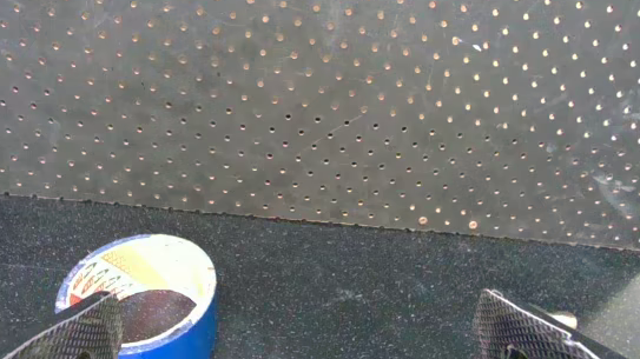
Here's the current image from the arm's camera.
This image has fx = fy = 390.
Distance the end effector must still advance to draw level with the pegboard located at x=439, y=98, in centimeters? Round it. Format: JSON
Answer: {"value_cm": 25}
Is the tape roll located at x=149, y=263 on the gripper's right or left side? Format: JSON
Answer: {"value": "left"}
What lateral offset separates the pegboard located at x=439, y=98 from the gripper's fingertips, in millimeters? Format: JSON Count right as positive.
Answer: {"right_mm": 114}
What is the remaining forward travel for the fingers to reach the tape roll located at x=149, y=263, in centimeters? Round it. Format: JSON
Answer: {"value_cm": 14}
